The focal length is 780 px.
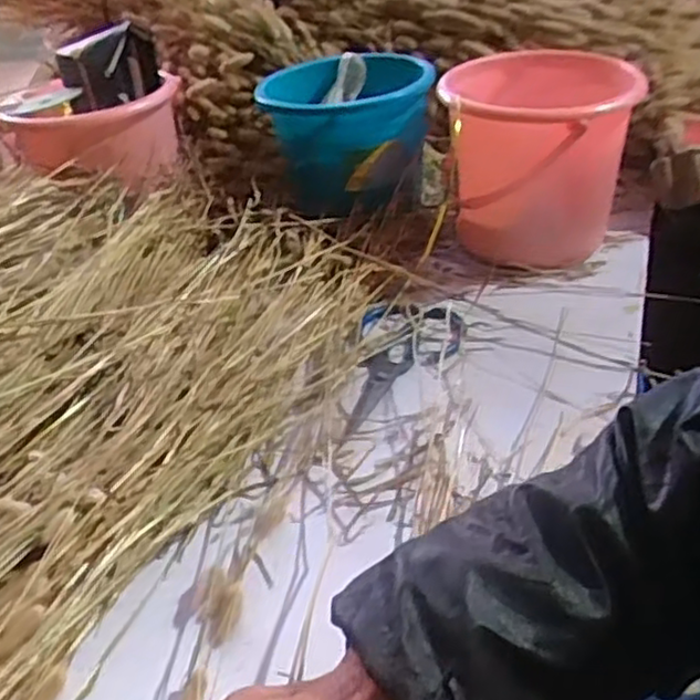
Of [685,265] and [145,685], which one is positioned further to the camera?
[685,265]

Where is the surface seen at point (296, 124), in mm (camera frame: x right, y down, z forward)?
(-62, -262, 910)

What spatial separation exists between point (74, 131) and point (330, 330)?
1.283 feet

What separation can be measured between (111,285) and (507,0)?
25.73 inches

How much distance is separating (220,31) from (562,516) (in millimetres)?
898

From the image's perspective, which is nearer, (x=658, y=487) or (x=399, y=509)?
(x=658, y=487)

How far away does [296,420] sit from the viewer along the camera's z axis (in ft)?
2.290

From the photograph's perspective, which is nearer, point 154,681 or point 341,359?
point 154,681

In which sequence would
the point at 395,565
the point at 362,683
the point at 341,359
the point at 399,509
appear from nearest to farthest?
the point at 362,683 → the point at 395,565 → the point at 399,509 → the point at 341,359

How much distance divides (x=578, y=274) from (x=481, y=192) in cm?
14.3

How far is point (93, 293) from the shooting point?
2.584 ft

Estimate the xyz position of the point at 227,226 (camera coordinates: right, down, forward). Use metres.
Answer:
(-0.143, -0.145, 0.915)

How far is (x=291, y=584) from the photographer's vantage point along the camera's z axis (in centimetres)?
56.4

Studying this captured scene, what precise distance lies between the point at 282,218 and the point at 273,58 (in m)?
0.290

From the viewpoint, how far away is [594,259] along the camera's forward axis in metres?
0.889

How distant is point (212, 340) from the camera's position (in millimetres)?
811

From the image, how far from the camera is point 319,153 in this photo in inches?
35.92

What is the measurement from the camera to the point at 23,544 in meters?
0.557

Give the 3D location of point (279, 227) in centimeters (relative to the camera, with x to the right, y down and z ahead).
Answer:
(-8.2, -14.1, 90.2)

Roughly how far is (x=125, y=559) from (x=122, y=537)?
0.016 metres

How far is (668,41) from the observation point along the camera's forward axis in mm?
1141

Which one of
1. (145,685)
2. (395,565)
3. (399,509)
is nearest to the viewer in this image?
(395,565)

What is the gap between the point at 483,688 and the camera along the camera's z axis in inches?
13.63
